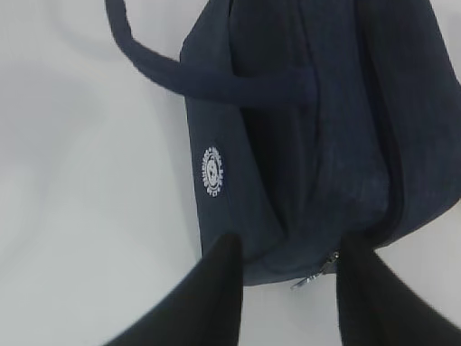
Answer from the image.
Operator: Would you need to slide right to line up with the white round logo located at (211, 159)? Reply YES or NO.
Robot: NO
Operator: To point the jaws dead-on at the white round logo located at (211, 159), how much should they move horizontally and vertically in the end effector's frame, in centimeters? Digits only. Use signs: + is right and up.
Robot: (-5.3, -4.3)
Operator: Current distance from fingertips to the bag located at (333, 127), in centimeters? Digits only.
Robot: 10.0
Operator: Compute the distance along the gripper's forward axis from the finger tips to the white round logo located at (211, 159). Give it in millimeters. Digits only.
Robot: 186
